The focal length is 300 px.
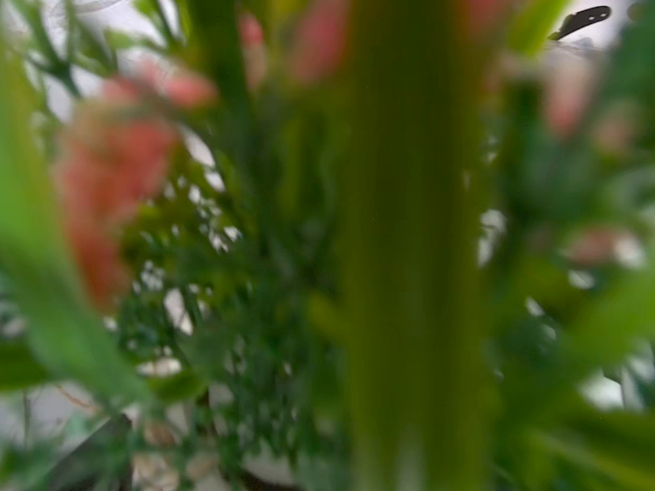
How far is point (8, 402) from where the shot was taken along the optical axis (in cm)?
12.1

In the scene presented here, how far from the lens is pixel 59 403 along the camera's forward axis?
12.7 cm

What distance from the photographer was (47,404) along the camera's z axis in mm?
125

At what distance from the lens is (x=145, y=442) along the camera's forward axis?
3.58 inches

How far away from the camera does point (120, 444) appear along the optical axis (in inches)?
2.98

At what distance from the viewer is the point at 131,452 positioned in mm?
84

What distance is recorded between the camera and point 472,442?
2.03 inches
